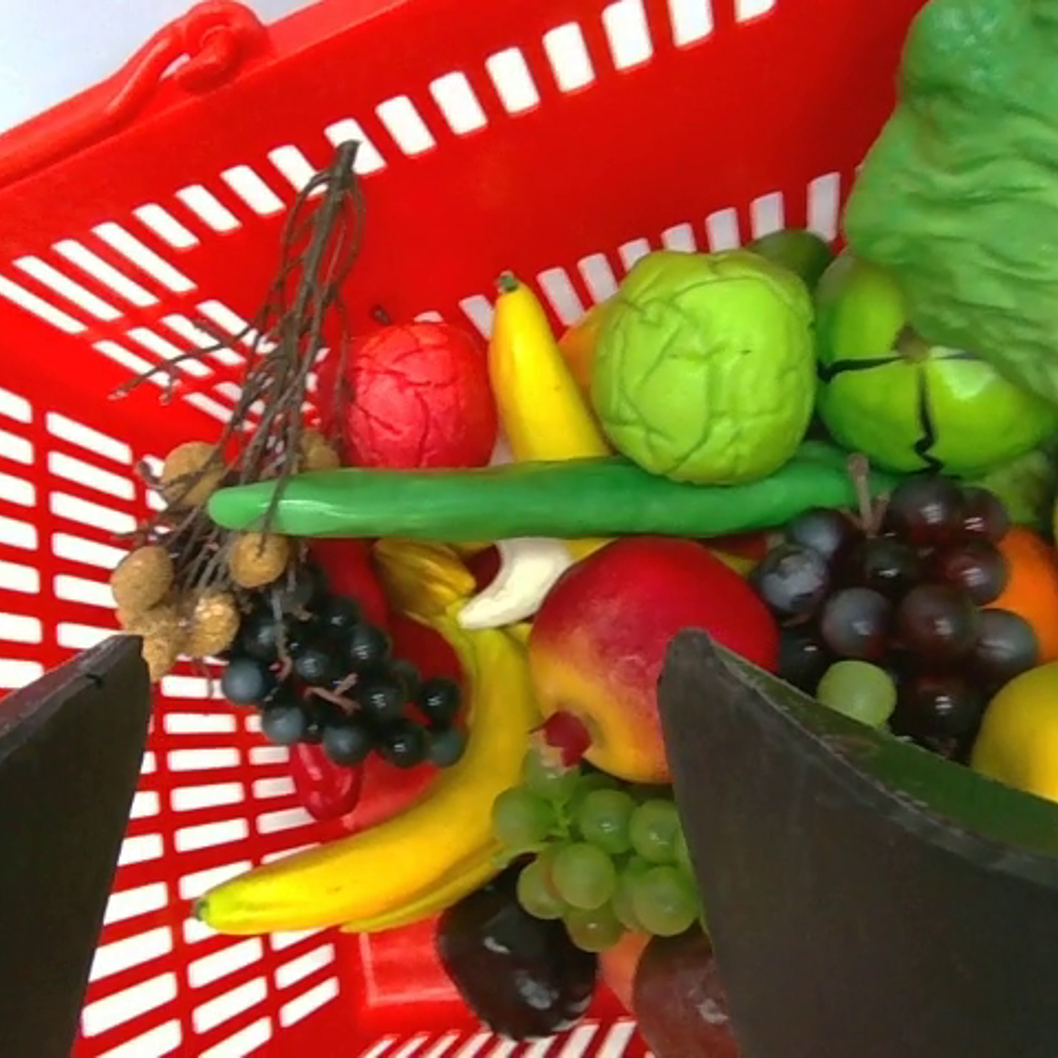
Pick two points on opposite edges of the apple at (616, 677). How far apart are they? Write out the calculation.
Physical size ≈ 7.2 cm
Endpoints: (556, 742), (724, 563)
Size in the image = √((724 - 556)² + (742 - 563)²) = 245 px
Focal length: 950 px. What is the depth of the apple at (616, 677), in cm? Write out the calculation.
Depth = focal length · physical size / size in the image = 950 · 7.2 / 245 = 27.9 cm
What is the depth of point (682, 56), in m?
0.249
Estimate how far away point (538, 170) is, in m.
0.285
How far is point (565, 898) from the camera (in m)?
0.290
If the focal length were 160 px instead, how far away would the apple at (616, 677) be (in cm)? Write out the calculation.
Depth = focal length · physical size / size in the image = 160 · 7.2 / 245 = 4.7 cm
